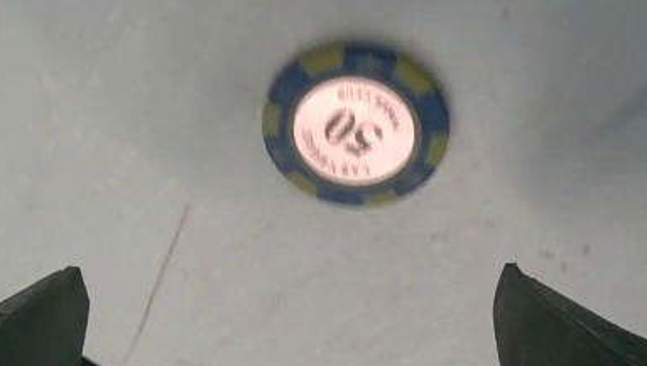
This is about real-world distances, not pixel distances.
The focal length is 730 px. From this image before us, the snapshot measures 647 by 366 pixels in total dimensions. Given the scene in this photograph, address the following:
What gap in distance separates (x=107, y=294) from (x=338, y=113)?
9.1cm

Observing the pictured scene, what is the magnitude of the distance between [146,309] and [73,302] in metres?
0.067

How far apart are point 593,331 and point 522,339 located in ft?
0.080

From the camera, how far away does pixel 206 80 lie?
15.5cm

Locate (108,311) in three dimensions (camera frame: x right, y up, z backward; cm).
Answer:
(-6.1, -3.7, -20.5)

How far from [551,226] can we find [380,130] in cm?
4.7

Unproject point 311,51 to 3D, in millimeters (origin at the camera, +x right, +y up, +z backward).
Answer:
(-3, 27, -148)

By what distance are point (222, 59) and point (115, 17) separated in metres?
0.023

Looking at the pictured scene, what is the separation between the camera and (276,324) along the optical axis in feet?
0.656

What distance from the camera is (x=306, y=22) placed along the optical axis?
0.145 metres

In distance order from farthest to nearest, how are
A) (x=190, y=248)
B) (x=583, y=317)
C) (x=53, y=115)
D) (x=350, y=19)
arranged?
(x=190, y=248) > (x=53, y=115) > (x=350, y=19) > (x=583, y=317)

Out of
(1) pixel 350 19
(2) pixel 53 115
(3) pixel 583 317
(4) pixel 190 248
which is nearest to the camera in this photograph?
(3) pixel 583 317

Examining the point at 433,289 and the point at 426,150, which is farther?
the point at 433,289

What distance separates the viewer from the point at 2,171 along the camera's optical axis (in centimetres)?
17.8

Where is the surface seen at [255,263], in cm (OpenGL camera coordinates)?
(-1.8, -2.1, -18.7)

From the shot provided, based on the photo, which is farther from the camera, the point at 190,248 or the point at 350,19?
the point at 190,248

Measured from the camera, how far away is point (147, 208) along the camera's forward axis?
0.588 ft

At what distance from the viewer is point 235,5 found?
0.474 feet

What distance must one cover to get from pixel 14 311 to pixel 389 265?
0.095 metres

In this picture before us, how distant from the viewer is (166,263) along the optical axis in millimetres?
191

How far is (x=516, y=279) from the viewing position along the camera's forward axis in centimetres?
13.6

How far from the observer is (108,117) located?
16.4cm

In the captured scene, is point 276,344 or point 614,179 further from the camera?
point 276,344
